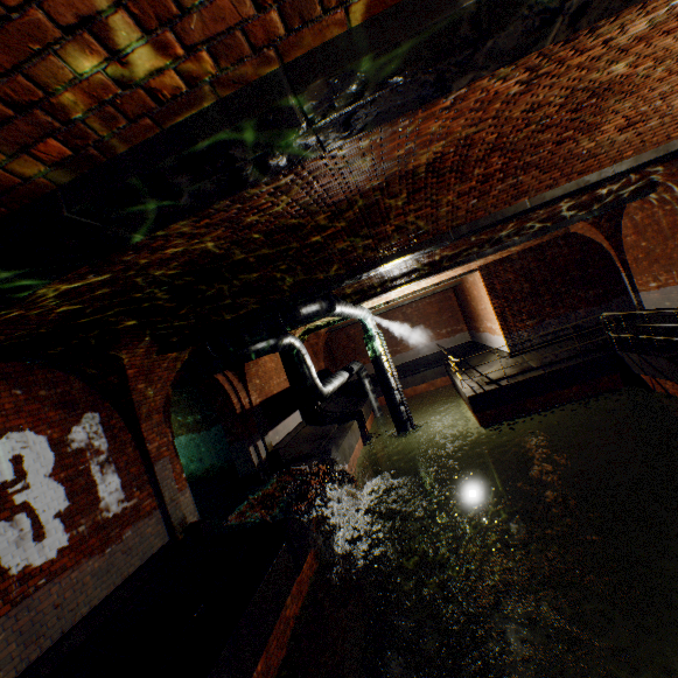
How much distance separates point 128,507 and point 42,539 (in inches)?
63.1

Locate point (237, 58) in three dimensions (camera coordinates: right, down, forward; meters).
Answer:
(-0.42, -1.15, 1.51)

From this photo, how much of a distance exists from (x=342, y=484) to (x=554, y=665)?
6472 mm

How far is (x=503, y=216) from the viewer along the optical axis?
240 inches

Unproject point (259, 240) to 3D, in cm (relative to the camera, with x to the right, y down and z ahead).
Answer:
(-98, -121, 456)

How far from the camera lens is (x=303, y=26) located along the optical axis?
1.46 m

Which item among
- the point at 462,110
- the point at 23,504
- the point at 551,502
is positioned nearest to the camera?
the point at 462,110

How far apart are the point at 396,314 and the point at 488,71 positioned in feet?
80.2

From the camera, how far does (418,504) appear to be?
17469 millimetres

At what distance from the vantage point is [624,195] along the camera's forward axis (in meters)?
10.00

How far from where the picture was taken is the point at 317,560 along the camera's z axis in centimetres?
854

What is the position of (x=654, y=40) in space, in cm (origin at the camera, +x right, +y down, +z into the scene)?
(265, -251, 314)

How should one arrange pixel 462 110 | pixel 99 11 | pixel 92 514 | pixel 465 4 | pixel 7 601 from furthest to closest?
pixel 92 514, pixel 7 601, pixel 462 110, pixel 465 4, pixel 99 11

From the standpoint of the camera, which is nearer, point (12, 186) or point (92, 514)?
point (12, 186)

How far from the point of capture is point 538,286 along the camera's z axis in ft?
49.7

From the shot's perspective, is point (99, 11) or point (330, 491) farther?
point (330, 491)

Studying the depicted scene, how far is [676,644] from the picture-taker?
27.3ft

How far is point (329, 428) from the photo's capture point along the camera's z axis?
15877 mm

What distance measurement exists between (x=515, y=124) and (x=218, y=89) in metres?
3.46

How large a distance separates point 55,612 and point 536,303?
16.4 metres

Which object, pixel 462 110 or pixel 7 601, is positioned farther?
pixel 7 601

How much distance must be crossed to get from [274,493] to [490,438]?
25.8 ft

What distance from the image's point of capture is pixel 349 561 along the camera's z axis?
10.7 meters
